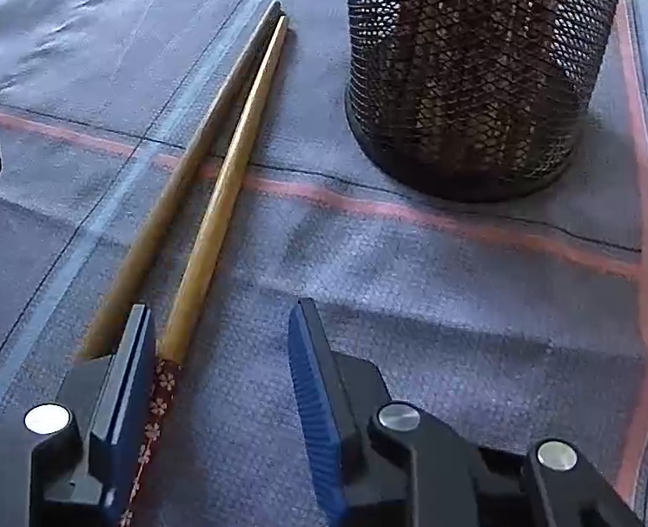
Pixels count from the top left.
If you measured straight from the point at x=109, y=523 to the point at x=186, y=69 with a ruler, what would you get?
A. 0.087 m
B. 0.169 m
B
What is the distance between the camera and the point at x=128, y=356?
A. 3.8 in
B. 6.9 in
A
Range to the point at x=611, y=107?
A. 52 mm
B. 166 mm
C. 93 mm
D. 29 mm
B
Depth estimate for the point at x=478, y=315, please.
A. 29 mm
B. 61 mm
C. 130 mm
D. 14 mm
C
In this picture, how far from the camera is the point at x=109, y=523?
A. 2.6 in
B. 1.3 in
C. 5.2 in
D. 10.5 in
A
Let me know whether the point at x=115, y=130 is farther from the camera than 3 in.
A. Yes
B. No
A
